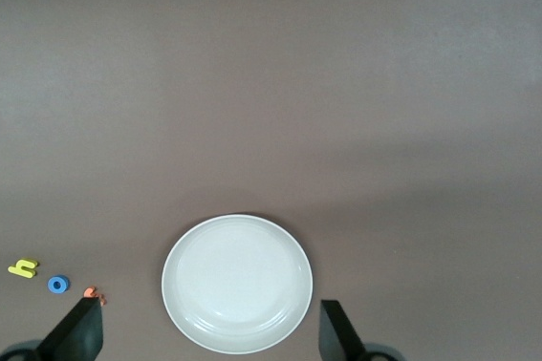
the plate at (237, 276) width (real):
19.9 centimetres
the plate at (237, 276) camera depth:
50.5 centimetres
